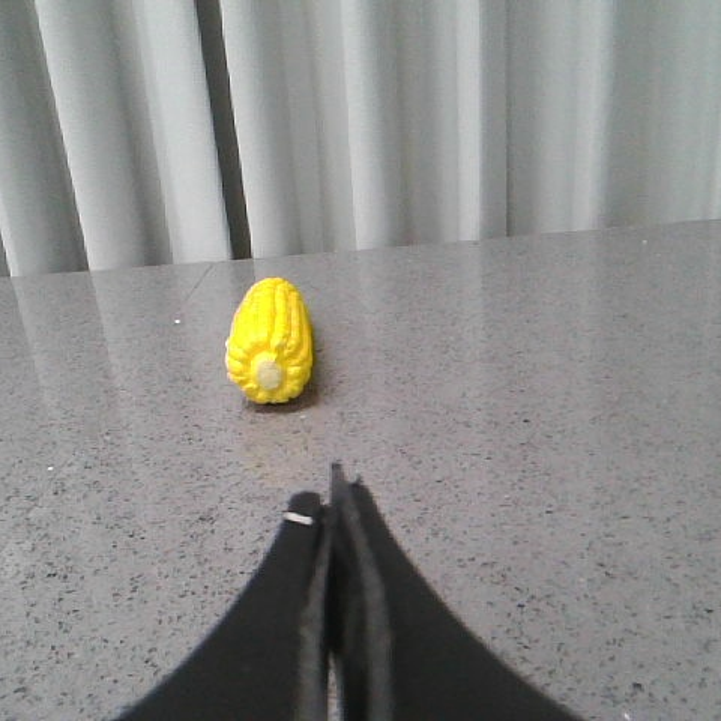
Measured from the camera, the corn is 0.406 metres away.
Measured left/right from the fingertips, the corn sits 0.031 metres left.
